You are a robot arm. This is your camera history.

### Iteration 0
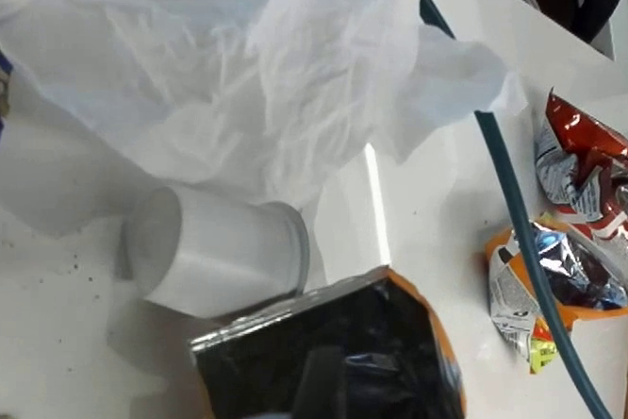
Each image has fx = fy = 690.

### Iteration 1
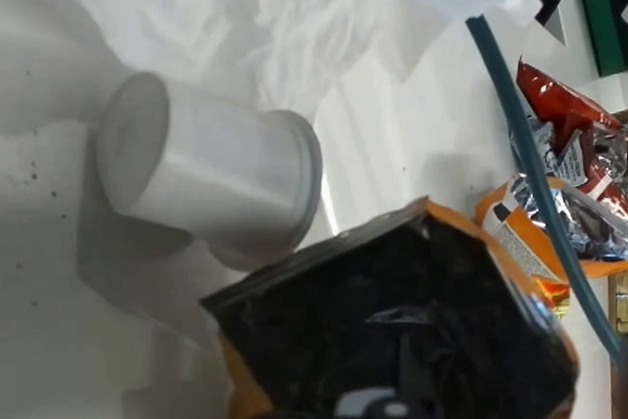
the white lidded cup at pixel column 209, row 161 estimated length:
59 millimetres
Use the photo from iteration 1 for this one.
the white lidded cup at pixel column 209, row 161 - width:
35 millimetres
